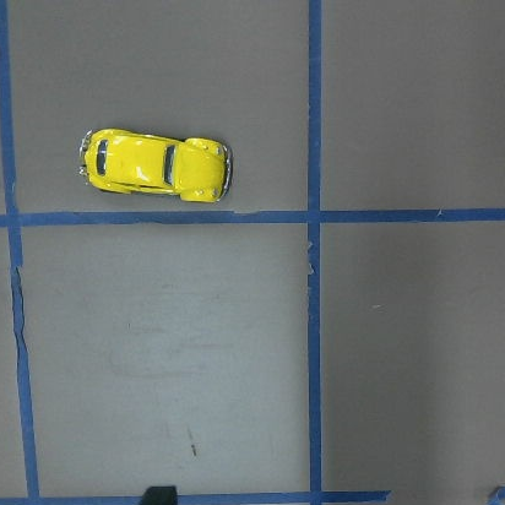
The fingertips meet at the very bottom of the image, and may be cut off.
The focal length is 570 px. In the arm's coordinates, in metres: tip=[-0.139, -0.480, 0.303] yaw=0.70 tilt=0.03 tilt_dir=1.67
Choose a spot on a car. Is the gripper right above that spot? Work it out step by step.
Car: at (123, 162)
Spot straight below the gripper: (313, 334)
Gap right in the picture ≈ -0.136 m
Gap up in the picture ≈ 0.137 m
Picture right, in the arm's axes = (cos(yaw), sin(yaw)) = (cos(0.70), sin(0.70)) = (0.765, 0.644)
Picture up, in the arm's axes = (-sin(yaw), cos(yaw)) = (-0.644, 0.765)
Move = gap right · picture right + gap up · picture up = -0.136 · (0.765, 0.644) + 0.137 · (-0.644, 0.765) = (-0.192, 0.017) m
New position = tip + move = (-0.139, -0.480) + (-0.192, 0.017) = (-0.331, -0.463) m
Length of the move = √((-0.192)² + 0.017²) = 0.193 m
Lined up (within 0.02 m)? 0.193 ≥ 0.02, so no
